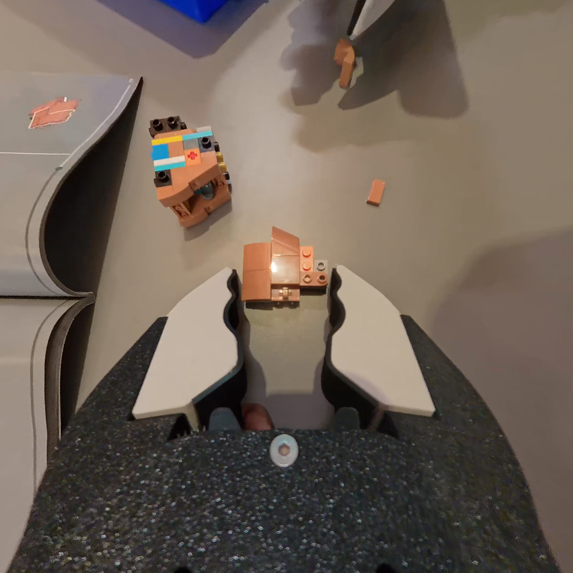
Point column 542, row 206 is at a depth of 155 millimeters.
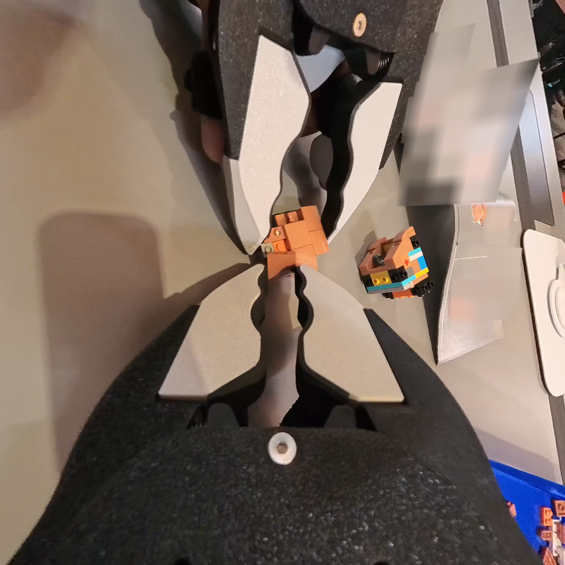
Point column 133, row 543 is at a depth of 38 millimeters.
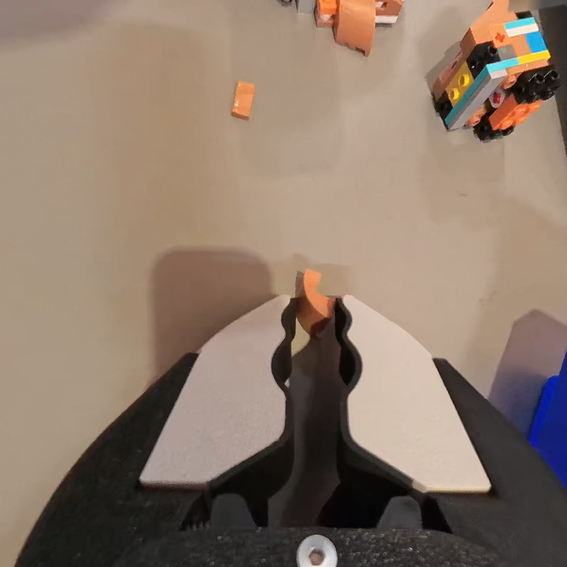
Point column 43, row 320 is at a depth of 141 millimeters.
